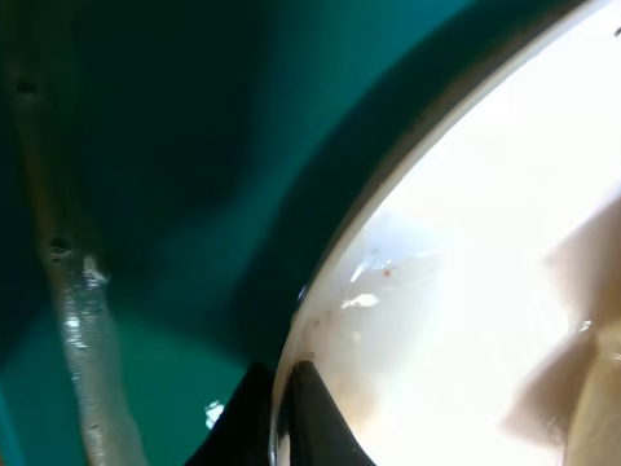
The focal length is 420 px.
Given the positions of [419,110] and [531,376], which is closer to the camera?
[419,110]

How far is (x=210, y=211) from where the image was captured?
0.079 metres

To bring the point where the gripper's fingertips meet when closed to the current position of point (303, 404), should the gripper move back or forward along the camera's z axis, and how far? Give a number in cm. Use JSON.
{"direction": "back", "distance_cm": 2.3}

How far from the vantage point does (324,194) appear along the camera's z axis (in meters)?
0.082

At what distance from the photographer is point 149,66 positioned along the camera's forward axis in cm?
6.6

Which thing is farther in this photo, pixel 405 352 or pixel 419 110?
pixel 405 352

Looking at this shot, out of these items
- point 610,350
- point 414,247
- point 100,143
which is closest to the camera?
point 100,143

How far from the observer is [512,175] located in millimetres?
87

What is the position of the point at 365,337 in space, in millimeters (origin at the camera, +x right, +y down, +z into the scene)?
(13, 24, 98)

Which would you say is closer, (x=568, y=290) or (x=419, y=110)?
(x=419, y=110)

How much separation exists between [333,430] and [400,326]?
41mm

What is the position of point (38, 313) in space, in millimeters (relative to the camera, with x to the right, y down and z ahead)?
(-55, 16, 80)

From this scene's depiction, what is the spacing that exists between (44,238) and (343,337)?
0.065 m

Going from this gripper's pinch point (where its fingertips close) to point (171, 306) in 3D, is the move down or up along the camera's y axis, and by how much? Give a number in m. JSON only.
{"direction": "up", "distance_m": 0.018}

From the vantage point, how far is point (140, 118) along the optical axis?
0.070 meters

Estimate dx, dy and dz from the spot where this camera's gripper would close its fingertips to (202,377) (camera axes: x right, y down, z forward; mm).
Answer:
(-18, 1, 4)

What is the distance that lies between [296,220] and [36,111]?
4.9cm

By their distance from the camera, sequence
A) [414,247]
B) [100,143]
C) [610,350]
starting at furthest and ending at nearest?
[610,350] → [414,247] → [100,143]

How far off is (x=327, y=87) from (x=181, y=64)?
2.5 centimetres

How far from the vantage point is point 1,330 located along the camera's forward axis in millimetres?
77

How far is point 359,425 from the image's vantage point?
11.3cm

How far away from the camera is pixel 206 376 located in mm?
99

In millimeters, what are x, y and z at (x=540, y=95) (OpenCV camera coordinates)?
(42, -25, 80)

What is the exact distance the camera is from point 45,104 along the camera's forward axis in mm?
65

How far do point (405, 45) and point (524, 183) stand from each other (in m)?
0.038

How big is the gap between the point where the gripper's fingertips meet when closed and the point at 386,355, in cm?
2.8
